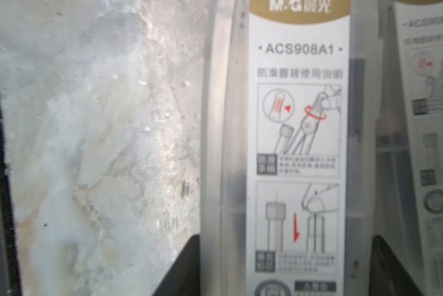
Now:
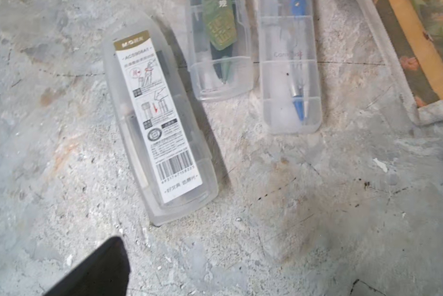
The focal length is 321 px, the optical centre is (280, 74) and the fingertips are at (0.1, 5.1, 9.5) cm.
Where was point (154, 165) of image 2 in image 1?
[426, 258]
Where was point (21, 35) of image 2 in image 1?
out of view
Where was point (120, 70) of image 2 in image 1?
[395, 48]
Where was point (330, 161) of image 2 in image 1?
out of view
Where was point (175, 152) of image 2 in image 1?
out of view
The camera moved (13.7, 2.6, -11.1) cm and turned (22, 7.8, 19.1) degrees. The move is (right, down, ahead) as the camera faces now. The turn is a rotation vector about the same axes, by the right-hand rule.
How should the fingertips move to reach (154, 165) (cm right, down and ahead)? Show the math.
Same point in image 1: (426, 258)
Lens distortion: small
Corrected for the turn = (426, 258) rotated by (-22, -7.8, -19.1) degrees = (500, 374)
Parallax in x = 500 - 154 = 346 px
Pixels from centre = 500 - 280 = 220 px
Depth = (focal length * move right - pixels from centre * move ahead) / parallax = (321 * 13.7 - 220 * (-11.1)) / 346 = (4397.7 - (-2442)) / 346 = 6839.7 / 346 = 19.8 cm
Right of the camera ≈ -7.8 cm
Down from the camera ≈ 5.3 cm
From the fingertips = (right, down, depth) - fingertips = (-7.8, 5.3, 19.8) - (0.1, 5.1, 9.5) = (-7.9, 0.2, 10.3) cm
Is that point where the fingertips would close? no
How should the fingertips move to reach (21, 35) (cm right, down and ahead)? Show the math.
Same point in image 1: out of view, so can't triangulate
Estimated depth ≈ 24.7 cm
Right of the camera ≈ -20.0 cm
Down from the camera ≈ -2.8 cm
From the fingertips = (right, down, depth) - fingertips = (-20.0, -2.8, 24.7) - (0.1, 5.1, 9.5) = (-20.1, -7.9, 15.2) cm
Is that point where the fingertips would close? no
